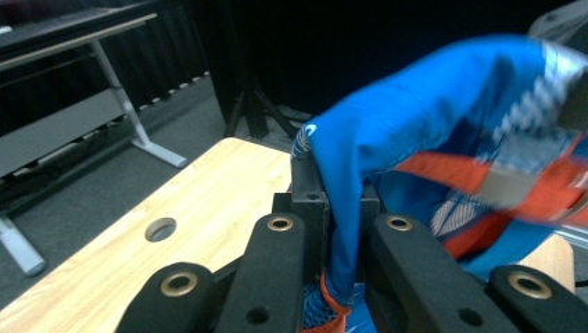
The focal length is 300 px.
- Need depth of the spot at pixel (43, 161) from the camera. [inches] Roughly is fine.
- 70 inches
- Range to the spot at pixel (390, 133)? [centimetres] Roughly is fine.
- 9 centimetres
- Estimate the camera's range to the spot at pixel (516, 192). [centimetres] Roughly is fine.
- 13 centimetres
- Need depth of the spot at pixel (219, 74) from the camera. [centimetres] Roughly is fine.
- 145 centimetres
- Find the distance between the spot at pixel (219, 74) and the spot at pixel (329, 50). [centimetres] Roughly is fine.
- 54 centimetres
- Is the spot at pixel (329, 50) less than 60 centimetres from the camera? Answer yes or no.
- no
